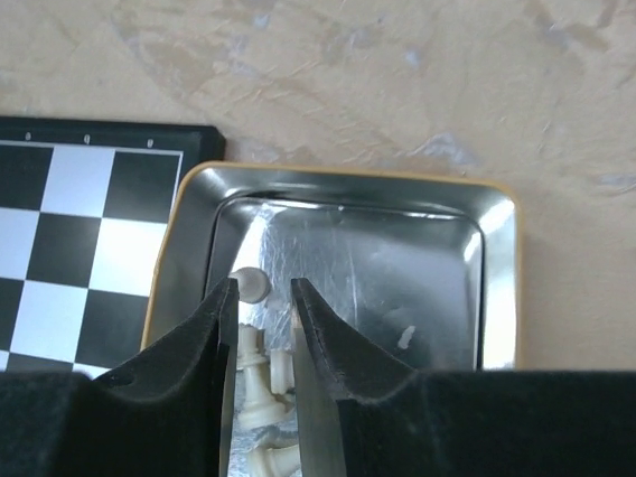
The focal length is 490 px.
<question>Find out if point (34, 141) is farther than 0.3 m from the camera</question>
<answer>no</answer>
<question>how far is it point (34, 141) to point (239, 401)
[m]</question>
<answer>0.153 m</answer>
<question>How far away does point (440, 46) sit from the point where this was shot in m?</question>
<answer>0.226 m</answer>
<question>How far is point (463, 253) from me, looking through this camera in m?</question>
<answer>0.202 m</answer>
